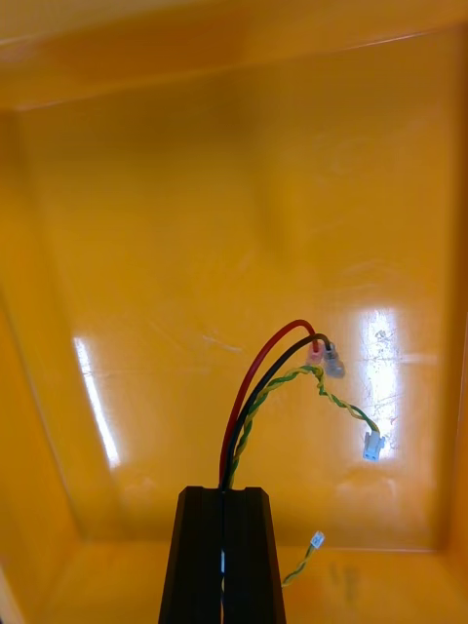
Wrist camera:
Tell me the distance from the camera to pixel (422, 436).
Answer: The camera depth at pixel (422, 436) is 23.1cm.
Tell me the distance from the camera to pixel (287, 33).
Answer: The camera depth at pixel (287, 33) is 15.6cm.
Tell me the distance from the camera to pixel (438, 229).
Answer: The camera depth at pixel (438, 229) is 18.9cm.
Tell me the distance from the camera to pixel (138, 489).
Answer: The camera depth at pixel (138, 489) is 28.1cm.
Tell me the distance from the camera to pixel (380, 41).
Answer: The camera depth at pixel (380, 41) is 16.5cm.
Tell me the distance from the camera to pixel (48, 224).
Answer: The camera depth at pixel (48, 224) is 21.8cm.
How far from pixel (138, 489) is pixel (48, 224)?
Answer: Measured in 3D, the distance from pixel (48, 224) to pixel (138, 489) is 19.5cm.
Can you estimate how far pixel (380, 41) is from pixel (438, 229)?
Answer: Pixel (380, 41) lies at a distance from pixel (438, 229) of about 8.9cm.
